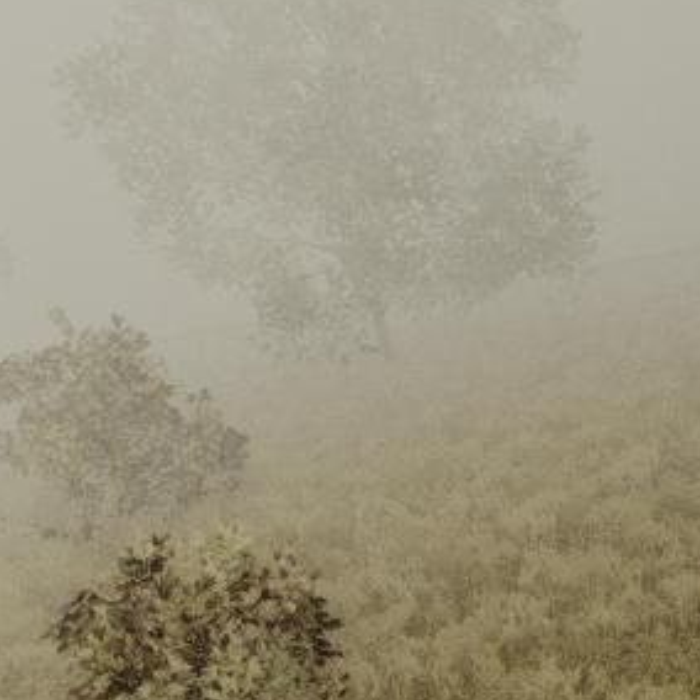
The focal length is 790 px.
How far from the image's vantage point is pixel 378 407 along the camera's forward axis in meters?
15.5

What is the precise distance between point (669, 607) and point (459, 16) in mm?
20968

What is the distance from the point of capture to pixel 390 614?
7.78m

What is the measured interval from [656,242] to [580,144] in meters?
33.9

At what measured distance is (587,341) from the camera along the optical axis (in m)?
21.6

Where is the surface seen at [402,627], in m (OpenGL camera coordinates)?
(0.53, -2.77, -7.84)

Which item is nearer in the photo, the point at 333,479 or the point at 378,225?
the point at 333,479

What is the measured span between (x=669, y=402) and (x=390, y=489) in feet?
18.1

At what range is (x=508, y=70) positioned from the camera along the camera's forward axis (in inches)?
876

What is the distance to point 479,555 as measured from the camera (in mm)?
8708

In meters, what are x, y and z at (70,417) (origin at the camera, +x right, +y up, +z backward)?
(-3.98, -0.96, -11.20)

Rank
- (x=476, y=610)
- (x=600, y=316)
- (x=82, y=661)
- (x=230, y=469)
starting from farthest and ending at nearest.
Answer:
1. (x=600, y=316)
2. (x=230, y=469)
3. (x=476, y=610)
4. (x=82, y=661)

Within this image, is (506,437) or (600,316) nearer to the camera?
(506,437)

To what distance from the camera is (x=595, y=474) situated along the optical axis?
11297 millimetres

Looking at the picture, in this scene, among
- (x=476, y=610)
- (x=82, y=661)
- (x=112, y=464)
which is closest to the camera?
(x=82, y=661)

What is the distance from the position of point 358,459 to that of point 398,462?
1655 millimetres

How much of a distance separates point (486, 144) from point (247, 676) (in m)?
23.5

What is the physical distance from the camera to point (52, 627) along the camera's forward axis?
5.21 metres

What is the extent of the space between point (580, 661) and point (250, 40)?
2025 cm

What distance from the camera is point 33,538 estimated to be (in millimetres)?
12434

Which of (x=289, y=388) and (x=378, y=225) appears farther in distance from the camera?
(x=289, y=388)

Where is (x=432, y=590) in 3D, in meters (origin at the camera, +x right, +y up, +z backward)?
(0.88, -2.55, -8.34)

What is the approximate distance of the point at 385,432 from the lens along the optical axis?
50.4 feet
